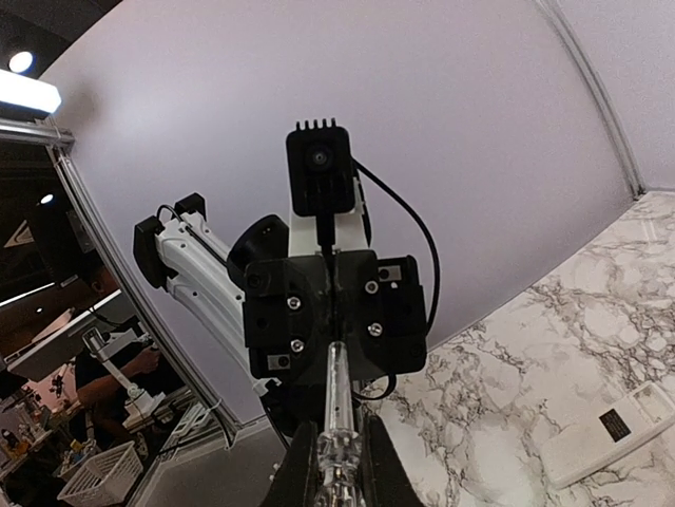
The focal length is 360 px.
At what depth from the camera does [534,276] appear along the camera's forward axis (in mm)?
646

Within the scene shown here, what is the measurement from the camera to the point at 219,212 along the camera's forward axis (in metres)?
0.632

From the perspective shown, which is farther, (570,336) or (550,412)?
(570,336)

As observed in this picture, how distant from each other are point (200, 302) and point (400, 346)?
316 millimetres

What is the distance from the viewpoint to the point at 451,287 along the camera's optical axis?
0.649m

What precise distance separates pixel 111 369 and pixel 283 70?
107.4cm

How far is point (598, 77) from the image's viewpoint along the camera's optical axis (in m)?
0.561

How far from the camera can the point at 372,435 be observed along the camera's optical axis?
0.263 ft

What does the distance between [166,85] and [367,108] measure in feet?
1.256

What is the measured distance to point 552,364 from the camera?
0.373 m

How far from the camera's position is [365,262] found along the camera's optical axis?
0.174 m

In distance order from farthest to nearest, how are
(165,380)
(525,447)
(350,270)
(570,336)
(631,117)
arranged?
(165,380), (631,117), (570,336), (525,447), (350,270)

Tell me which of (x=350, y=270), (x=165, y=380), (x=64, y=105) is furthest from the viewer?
(x=165, y=380)

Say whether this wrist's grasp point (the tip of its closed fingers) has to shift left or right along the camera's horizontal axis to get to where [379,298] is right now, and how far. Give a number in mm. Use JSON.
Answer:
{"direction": "right", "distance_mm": 22}

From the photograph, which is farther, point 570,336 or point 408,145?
point 408,145

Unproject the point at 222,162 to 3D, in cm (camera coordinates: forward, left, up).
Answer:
(61.8, 19.1, 15.8)

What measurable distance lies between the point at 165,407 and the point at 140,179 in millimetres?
834

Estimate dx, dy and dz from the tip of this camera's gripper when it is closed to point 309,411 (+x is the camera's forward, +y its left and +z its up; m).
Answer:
(0.316, 0.026, -0.141)

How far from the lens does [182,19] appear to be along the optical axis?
0.575 meters

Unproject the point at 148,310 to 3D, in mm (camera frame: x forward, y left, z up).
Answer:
(656, 359, -116)

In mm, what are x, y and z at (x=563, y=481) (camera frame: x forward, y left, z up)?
(222, -199, -195)

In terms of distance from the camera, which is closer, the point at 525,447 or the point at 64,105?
the point at 525,447

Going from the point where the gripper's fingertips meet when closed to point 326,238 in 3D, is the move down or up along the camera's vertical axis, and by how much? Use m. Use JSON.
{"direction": "up", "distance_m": 0.059}

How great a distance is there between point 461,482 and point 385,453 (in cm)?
32.4

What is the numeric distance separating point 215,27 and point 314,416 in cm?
67.4

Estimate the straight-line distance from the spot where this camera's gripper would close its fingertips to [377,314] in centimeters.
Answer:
8.6

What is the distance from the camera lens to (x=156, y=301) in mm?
662
